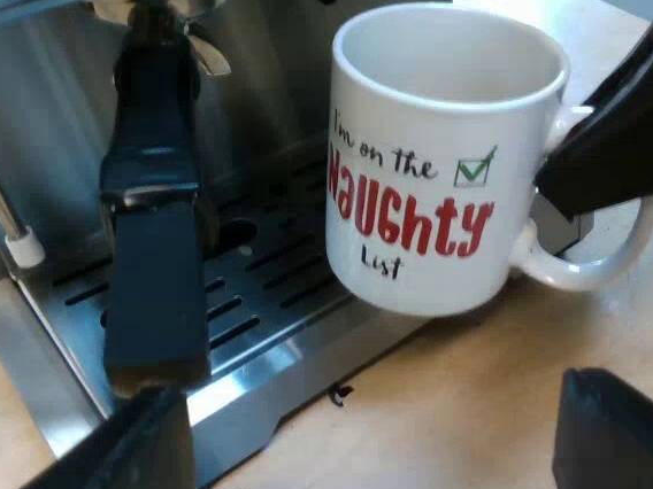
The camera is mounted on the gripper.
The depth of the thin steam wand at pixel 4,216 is 30.0 cm.
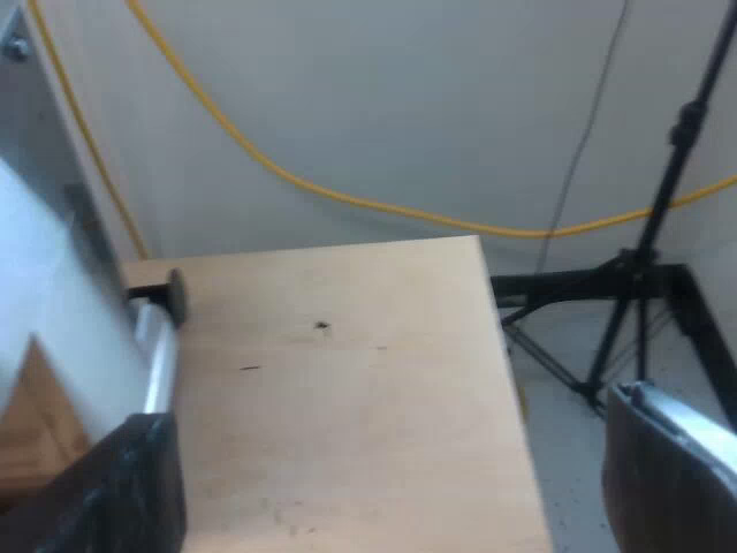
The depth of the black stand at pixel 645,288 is 117.8 cm.
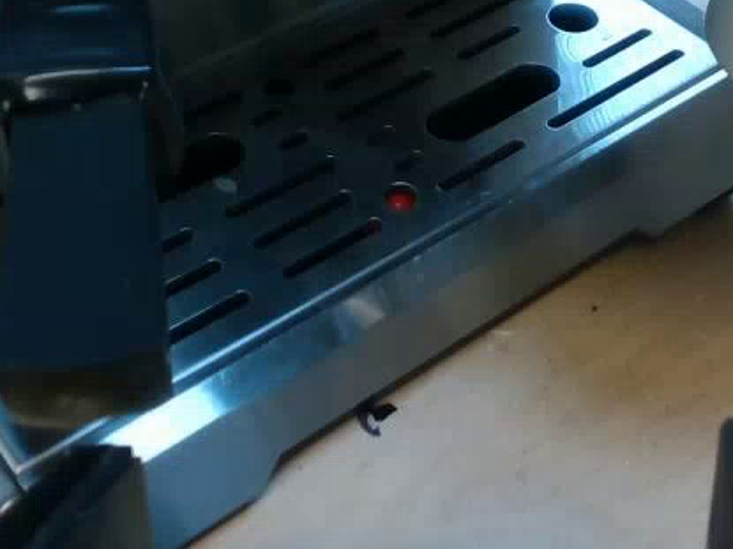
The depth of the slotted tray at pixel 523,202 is 34.0 cm.
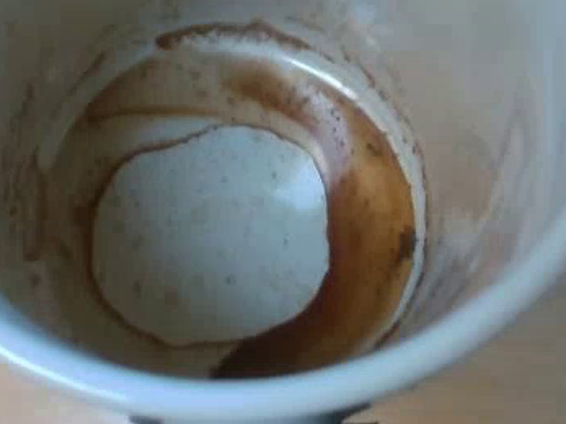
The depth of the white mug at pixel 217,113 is 16.9 cm.
